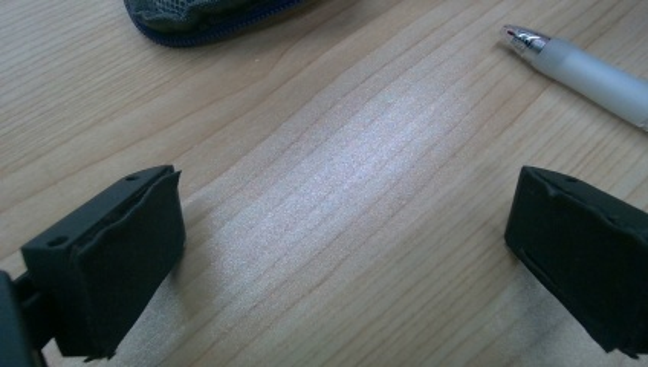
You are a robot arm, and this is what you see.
* **the surface at column 97, row 185 depth from viewpoint (centimetres):** 10.2
* **3D dist the surface at column 471, row 240 to the surface at column 566, row 332 (centimetres):** 3.3
* **real distance the surface at column 243, row 257 to the surface at column 329, row 142 (centimetres):** 4.5
